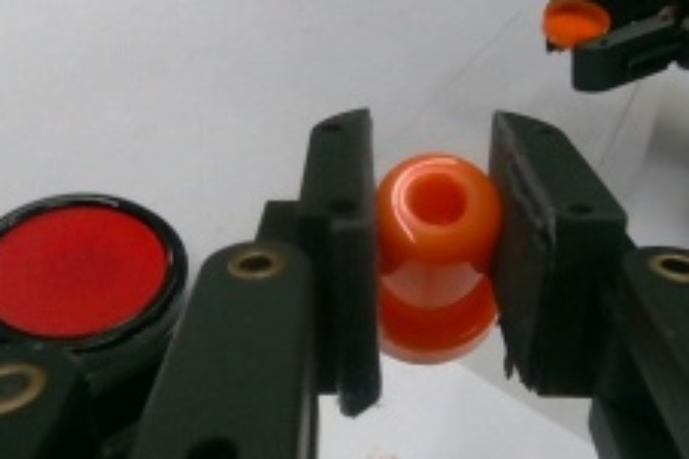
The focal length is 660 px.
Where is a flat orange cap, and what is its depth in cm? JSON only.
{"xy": [575, 22], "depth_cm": 27.3}
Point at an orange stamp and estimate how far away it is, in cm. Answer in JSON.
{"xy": [435, 244], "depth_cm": 9.5}
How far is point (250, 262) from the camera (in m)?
0.074
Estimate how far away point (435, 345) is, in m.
0.101
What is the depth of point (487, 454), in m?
0.210
